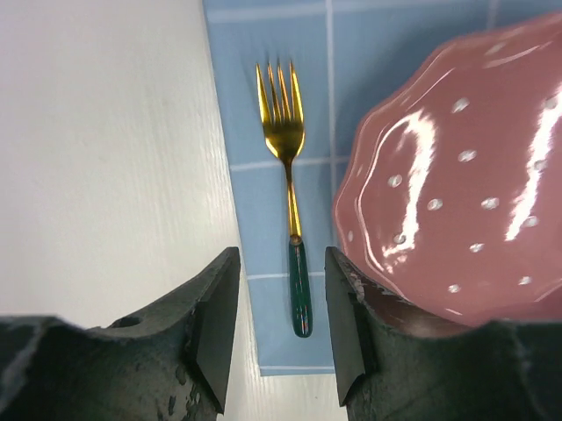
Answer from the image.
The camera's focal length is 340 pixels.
direct distance the surface at 320,292–the surface at 291,345 = 5.3 cm.
the surface at 320,292 observed depth = 24.6 cm.
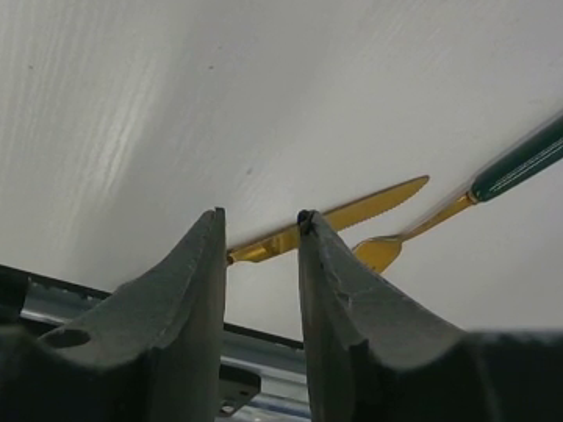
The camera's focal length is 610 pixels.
direct distance the surface at 0,175–the surface at 168,335 = 24.0 cm.
the surface at 210,27 observed depth = 21.5 cm.
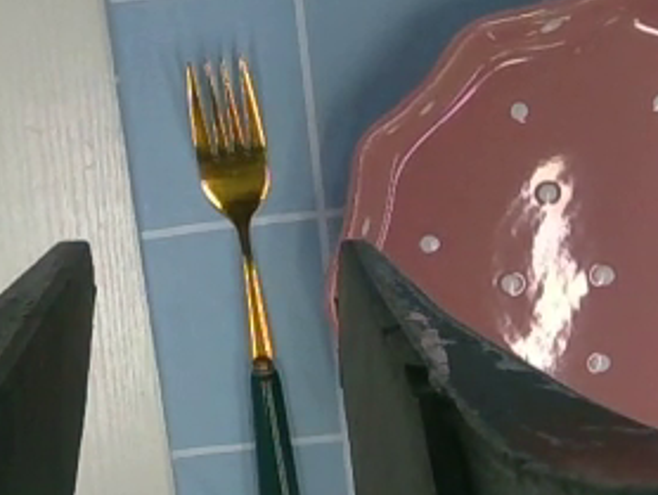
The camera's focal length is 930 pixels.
direct distance the surface at 410,238–the surface at 349,275 = 18.4 cm.
the surface at 55,446 observed depth = 11.4 cm.
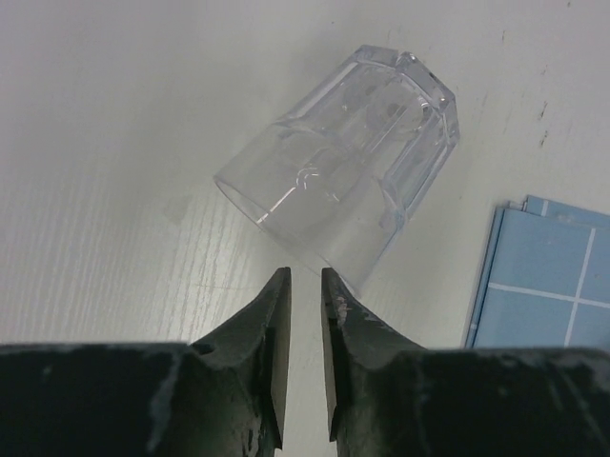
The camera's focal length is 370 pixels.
direct distance the surface at 158,254–the surface at 49,269 = 5.8 cm.
the surface at 465,255 observed depth = 22.0 cm.
